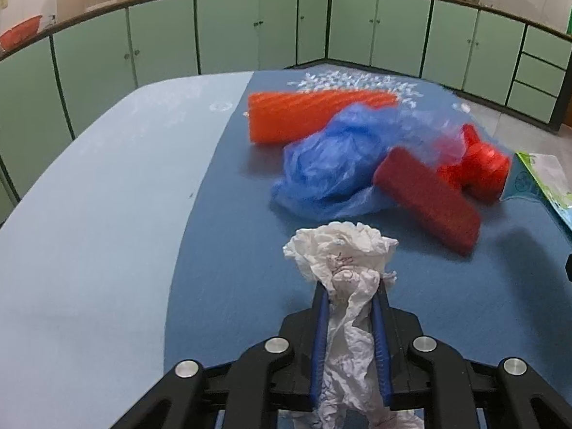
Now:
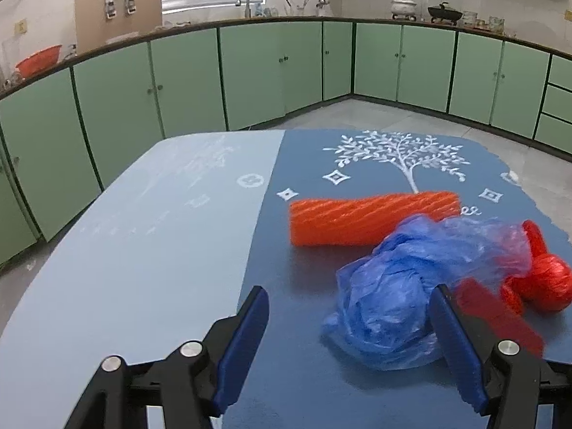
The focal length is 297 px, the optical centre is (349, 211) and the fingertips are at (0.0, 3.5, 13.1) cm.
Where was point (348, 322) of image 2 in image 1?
[290, 178]
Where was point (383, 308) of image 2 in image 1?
[319, 159]
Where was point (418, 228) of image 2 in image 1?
[354, 109]
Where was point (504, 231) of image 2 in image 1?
[435, 116]
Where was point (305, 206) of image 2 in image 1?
[261, 95]
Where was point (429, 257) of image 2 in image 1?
[361, 125]
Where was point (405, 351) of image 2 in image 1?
[341, 203]
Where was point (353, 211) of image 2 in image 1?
[301, 100]
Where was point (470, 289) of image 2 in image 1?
[400, 154]
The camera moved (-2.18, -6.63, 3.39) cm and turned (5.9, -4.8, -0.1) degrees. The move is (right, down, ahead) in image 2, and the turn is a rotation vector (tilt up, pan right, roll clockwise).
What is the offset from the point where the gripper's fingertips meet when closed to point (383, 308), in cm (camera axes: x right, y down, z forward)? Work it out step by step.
In image 1: (319, 159)
Lens distortion: small
With the camera's turn undone = (319, 159) rotated by (-5.9, 4.8, 0.1) degrees = (344, 190)
Shift in y = 190 - 308 = -118 px
Pixels from centre = 190 - 211 = -21 px
Depth = (focal length × move down - pixels from centre × move ahead) / shift = (297 × (-6.63) - (-21) × 3.39) / (-118) = (-1969.11 - (-71.19)) / (-118) = -1897.92 / (-118) = 16.1 cm
Right of the camera ≈ 2.0 cm
Down from the camera ≈ 5.5 cm
From the fingertips = (right, down, depth) - fingertips = (2.0, 5.5, 16.1) - (0.0, 3.5, 13.1) = (2.0, 2.0, 3.0) cm
Between the fingers? no
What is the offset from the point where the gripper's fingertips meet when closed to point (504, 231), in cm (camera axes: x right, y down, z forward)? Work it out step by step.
In image 1: (435, 116)
Lens distortion: too large to triangulate
Estimated depth ≈ 19.0 cm
Right of the camera ≈ 11.0 cm
Down from the camera ≈ 1.4 cm
From the fingertips = (right, down, depth) - fingertips = (11.0, 1.4, 19.0) - (0.0, 3.5, 13.1) = (11.0, -2.1, 5.9) cm
Between the fingers? no
